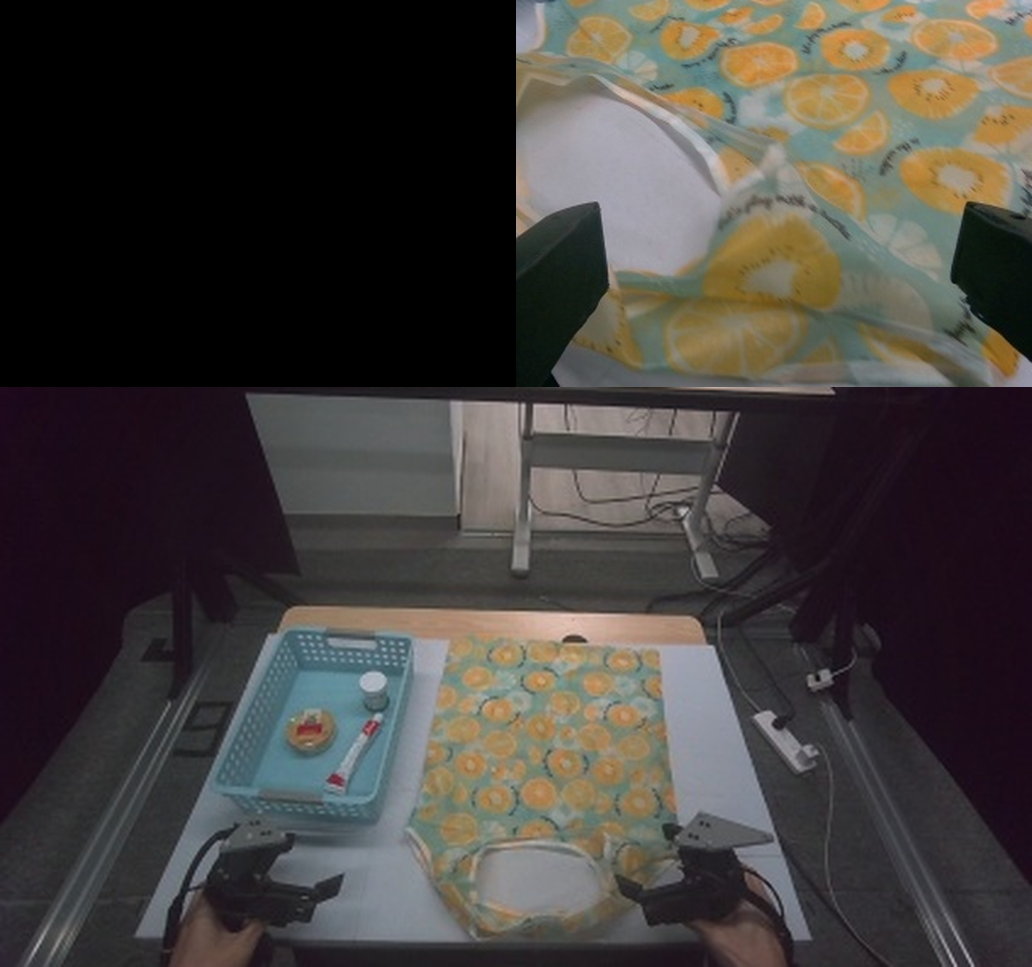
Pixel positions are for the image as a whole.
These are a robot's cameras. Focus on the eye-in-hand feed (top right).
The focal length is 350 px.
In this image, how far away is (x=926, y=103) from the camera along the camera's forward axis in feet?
0.666

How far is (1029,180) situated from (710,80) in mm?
184

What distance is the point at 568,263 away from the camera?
69mm

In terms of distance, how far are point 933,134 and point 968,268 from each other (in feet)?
0.400

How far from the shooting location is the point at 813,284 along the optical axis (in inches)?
4.79

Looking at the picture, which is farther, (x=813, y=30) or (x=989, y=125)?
(x=813, y=30)

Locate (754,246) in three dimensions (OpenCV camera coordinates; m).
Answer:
(-0.007, 0.017, 0.116)

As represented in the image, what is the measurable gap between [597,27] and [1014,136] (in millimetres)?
286

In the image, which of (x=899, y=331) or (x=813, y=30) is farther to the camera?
(x=813, y=30)

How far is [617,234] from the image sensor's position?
169 millimetres

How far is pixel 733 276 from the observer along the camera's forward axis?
117 mm

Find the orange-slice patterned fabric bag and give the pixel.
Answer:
(825, 202)

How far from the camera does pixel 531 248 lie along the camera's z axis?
0.206ft

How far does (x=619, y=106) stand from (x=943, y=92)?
19.7 cm

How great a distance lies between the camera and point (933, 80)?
0.702 ft

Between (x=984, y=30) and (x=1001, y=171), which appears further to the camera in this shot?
(x=984, y=30)

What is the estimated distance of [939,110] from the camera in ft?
0.655

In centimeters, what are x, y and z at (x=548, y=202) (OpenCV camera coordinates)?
(-12.3, 0.5, 18.1)
